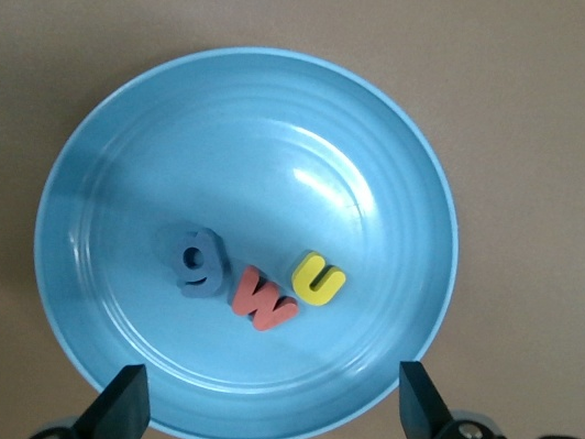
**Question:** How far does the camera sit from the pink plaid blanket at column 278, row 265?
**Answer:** This photo doesn't show any pink plaid blanket.

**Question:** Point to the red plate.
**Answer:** I can't answer that: there isn't a red plate in the photo.

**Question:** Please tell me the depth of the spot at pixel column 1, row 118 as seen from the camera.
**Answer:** 0.199 m

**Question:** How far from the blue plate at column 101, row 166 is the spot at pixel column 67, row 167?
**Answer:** 0.014 m

